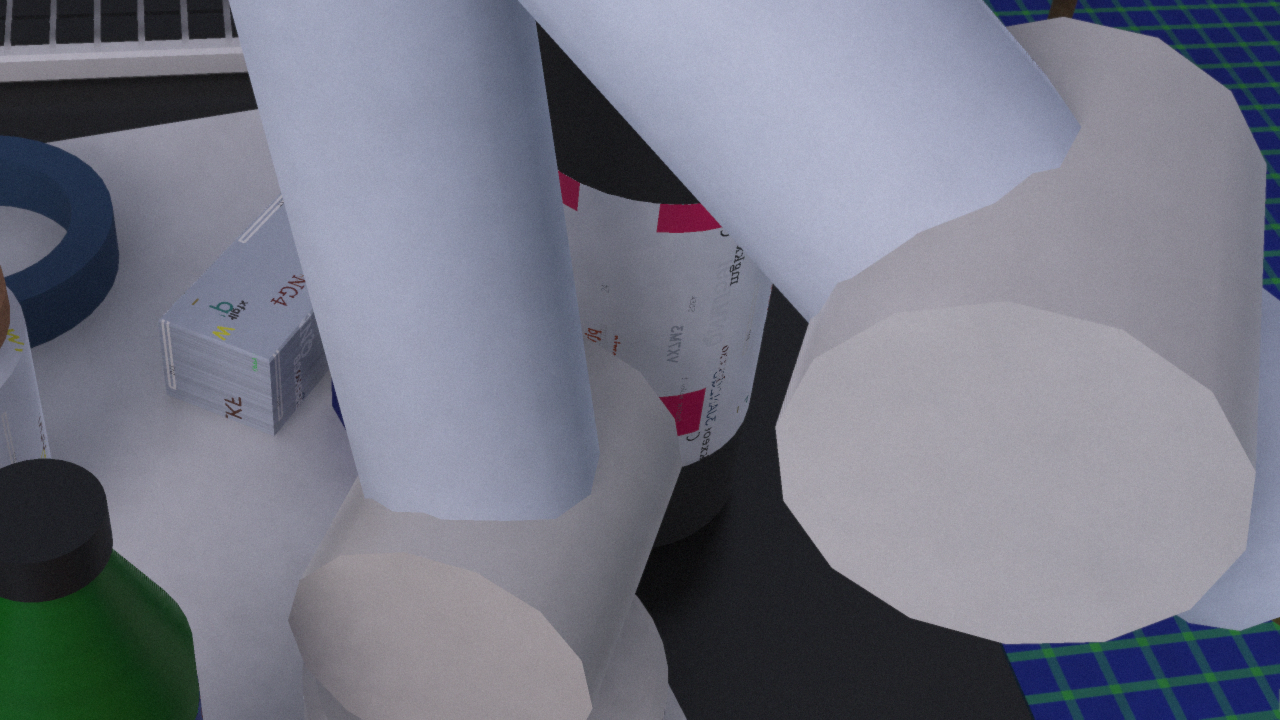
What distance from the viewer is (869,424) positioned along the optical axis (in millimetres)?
317

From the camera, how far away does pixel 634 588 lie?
49.1 cm

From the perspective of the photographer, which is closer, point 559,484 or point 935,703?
point 559,484

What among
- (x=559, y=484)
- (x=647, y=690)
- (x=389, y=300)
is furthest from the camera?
(x=647, y=690)

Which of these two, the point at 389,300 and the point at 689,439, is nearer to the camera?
the point at 389,300

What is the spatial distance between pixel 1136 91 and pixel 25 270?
456mm

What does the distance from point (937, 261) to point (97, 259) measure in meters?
0.45

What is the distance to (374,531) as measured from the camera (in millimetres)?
453

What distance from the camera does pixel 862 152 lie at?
312 mm

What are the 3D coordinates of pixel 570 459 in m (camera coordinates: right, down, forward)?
(-0.018, 0.026, 0.458)

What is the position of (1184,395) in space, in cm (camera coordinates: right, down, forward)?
(9.0, 0.6, 29.4)

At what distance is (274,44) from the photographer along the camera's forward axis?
36.7cm

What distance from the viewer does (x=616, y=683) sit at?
1.768 feet

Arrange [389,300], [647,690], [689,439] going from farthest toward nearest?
[689,439] → [647,690] → [389,300]

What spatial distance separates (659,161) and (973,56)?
19.6 cm

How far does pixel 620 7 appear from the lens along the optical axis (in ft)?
1.03

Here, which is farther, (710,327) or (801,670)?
(801,670)

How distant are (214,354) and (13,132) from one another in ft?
0.66

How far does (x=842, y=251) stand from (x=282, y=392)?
1.177ft

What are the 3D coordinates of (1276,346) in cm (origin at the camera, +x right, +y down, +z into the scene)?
(12.1, -0.3, 33.8)

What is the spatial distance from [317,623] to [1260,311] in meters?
0.26

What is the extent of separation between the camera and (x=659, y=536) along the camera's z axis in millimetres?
622

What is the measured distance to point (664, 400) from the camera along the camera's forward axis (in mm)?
573
